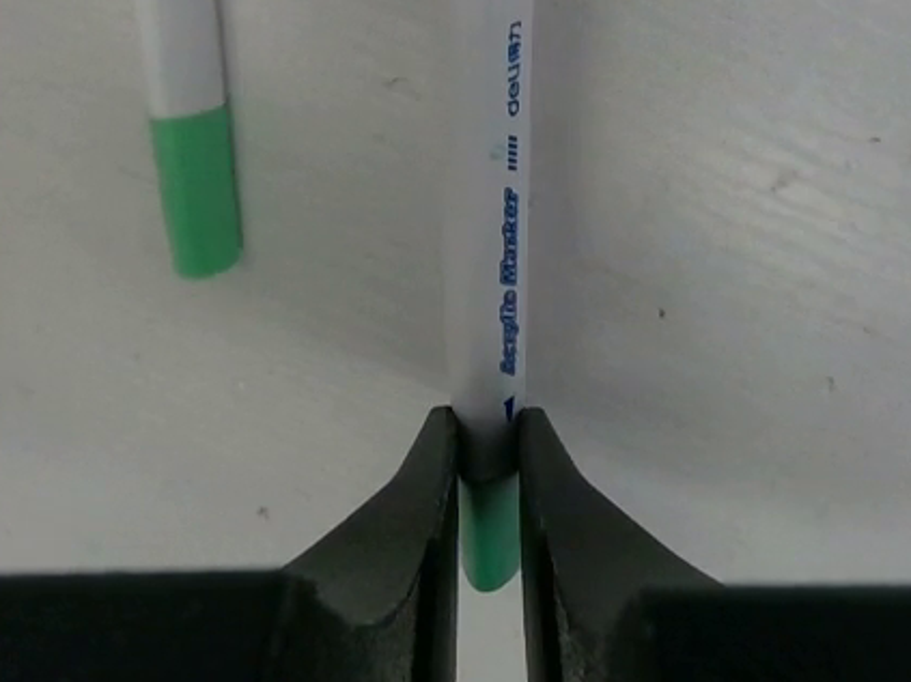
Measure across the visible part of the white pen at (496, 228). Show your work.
Actual span ≈ 1.2 cm
Endpoints: (444, 230), (525, 227)
Span in pixels = √((525 - 444)² + (230 - 227)²) = 81 px
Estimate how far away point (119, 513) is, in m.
0.20
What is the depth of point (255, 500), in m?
0.19
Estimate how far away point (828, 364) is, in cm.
15.6
